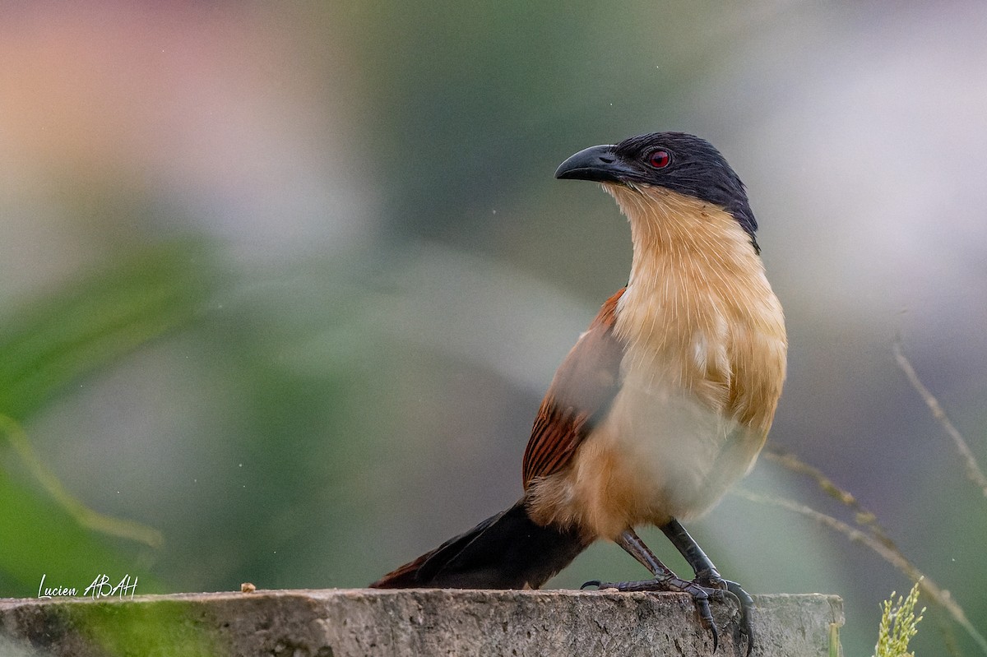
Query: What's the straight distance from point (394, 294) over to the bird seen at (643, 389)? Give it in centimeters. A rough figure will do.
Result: 16 centimeters or so.
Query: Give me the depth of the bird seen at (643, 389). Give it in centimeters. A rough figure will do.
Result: Maybe 45 centimeters.
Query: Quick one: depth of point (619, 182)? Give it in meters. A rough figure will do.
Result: It's about 0.51 meters away.
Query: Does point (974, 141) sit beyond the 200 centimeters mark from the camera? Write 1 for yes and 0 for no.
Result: 0
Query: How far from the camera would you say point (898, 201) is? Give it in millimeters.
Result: I'd say 599 millimeters.
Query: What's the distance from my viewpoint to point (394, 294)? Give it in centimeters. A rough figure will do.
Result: Roughly 58 centimeters.
